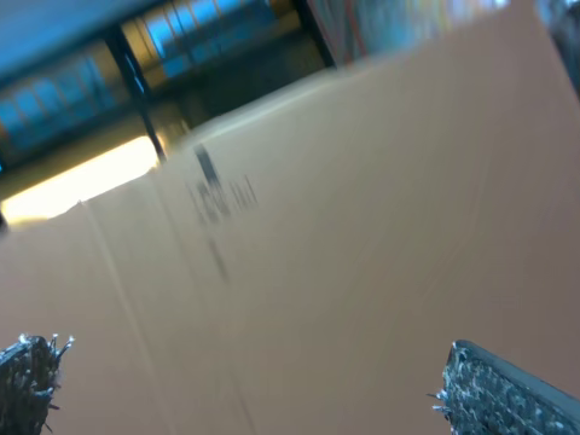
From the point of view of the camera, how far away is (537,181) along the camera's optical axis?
645 millimetres

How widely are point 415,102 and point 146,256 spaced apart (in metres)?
0.53

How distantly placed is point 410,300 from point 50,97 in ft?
10.86

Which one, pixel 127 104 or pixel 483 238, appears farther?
pixel 127 104

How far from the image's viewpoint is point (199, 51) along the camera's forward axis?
2894 mm

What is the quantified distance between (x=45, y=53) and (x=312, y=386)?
3.28m

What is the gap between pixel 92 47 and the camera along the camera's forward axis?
2935 millimetres

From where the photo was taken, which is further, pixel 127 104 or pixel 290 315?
pixel 127 104

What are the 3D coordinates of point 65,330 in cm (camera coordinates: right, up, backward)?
(-41.6, -21.0, -69.1)

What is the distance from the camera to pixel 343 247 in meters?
0.66

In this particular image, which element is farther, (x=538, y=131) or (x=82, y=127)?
(x=82, y=127)

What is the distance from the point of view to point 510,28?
648mm

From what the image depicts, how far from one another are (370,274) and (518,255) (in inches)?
9.07

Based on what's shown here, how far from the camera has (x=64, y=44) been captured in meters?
2.82

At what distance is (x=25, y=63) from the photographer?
283.7 centimetres

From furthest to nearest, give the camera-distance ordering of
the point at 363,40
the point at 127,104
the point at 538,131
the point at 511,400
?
the point at 127,104
the point at 363,40
the point at 538,131
the point at 511,400

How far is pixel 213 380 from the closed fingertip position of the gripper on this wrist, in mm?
643

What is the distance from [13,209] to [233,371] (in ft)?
10.49

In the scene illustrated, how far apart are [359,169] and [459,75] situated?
0.22 metres

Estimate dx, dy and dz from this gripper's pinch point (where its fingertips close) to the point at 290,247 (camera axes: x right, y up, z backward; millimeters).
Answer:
(8, -16, -575)

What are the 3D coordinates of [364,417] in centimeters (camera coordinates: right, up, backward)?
(12.1, -32.9, -65.6)

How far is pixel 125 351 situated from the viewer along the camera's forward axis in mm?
684

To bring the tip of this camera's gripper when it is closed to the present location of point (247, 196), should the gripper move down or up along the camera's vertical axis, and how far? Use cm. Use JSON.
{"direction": "up", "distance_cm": 7.1}

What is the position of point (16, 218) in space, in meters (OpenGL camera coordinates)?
(-2.244, -0.006, -3.015)

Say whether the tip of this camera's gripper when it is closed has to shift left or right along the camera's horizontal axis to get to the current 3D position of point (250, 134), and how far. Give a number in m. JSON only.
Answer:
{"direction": "left", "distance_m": 0.060}

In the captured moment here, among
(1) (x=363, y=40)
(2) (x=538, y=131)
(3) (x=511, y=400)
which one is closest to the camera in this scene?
(3) (x=511, y=400)

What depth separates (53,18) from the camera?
2614 mm
